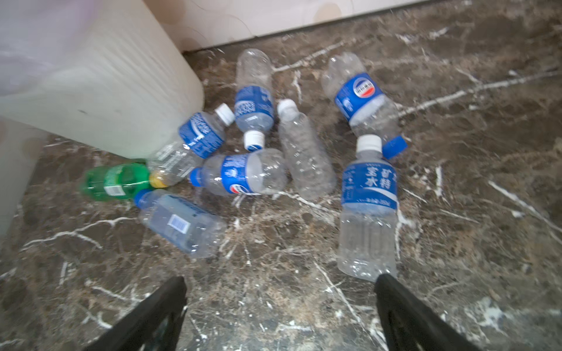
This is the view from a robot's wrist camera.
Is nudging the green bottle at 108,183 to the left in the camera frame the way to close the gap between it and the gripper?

no

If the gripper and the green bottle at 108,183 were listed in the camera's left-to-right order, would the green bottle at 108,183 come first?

yes

